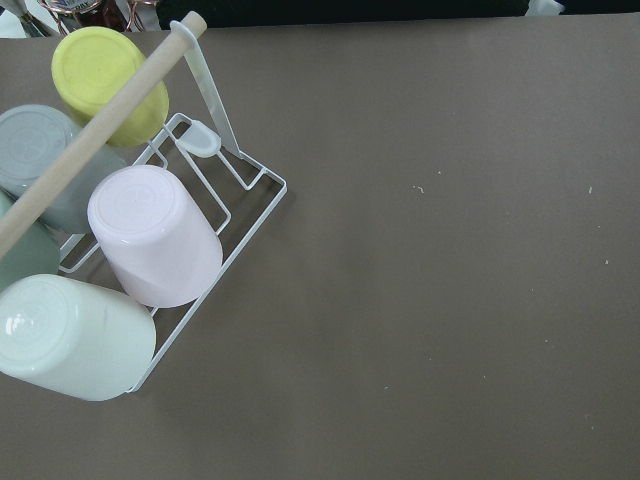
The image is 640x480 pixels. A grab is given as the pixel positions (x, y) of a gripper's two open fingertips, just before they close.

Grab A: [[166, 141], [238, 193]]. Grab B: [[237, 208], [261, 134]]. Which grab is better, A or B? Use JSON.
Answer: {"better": "A", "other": "slips"}

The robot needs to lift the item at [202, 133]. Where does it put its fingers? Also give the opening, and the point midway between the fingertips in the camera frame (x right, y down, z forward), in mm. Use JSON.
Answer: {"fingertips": [[160, 187], [244, 125]], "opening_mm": 70, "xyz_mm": [-78, -58, 312]}

